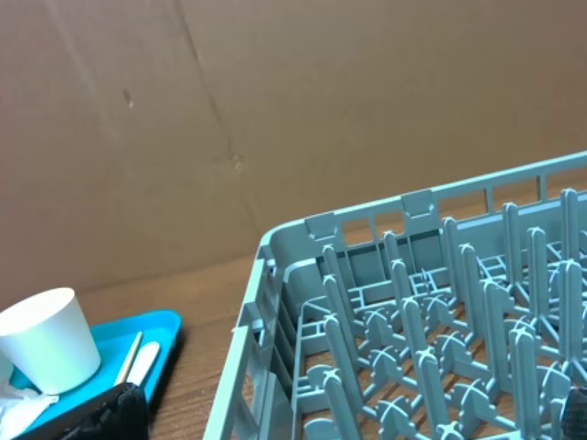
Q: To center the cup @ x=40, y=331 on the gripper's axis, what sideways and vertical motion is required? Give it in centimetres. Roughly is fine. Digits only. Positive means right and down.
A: [-28, 16]
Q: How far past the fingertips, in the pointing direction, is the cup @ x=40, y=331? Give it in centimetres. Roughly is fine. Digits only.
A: 25
